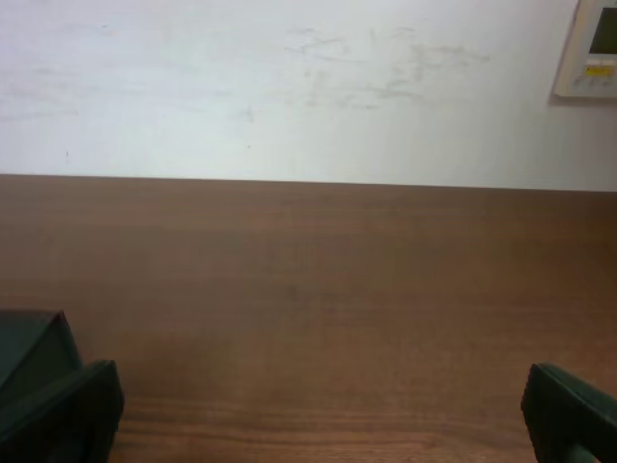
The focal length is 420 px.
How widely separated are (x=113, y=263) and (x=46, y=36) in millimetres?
328

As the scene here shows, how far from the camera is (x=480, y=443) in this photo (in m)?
0.27

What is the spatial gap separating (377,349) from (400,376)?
1.23 inches

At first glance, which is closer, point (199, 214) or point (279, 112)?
point (199, 214)

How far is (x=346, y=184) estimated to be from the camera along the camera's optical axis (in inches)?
24.70

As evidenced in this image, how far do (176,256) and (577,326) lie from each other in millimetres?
397

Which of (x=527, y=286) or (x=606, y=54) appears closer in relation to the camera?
(x=527, y=286)

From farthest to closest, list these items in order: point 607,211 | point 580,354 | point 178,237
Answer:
point 607,211
point 178,237
point 580,354

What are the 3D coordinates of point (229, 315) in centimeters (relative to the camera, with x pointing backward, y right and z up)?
(-37.0, -6.9, -7.4)

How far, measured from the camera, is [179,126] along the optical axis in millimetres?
594

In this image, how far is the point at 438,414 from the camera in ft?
0.94

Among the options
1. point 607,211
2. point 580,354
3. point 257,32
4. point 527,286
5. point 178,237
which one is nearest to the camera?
point 580,354

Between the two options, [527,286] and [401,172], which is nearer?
[527,286]

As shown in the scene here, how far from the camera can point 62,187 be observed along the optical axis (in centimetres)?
59.5

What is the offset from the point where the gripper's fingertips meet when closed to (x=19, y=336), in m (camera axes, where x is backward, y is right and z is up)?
(-0.134, -0.159, -0.022)

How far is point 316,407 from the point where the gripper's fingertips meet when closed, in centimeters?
21.4

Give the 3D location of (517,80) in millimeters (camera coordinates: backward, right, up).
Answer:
(-544, 279, 202)

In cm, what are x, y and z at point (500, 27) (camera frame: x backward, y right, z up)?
(-51.4, 24.3, 25.7)

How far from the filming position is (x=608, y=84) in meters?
0.53

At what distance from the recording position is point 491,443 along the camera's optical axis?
0.27m

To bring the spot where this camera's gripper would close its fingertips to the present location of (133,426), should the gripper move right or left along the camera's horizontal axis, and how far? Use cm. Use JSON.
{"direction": "left", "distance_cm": 11.7}

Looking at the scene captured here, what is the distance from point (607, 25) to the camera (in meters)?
0.49

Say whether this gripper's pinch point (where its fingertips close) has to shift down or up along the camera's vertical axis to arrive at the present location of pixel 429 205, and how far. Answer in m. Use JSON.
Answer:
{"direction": "up", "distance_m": 0.071}

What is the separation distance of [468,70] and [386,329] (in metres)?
0.38

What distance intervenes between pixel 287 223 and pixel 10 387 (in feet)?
1.14

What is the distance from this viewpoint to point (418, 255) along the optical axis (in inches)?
18.22

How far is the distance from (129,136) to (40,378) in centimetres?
44.6
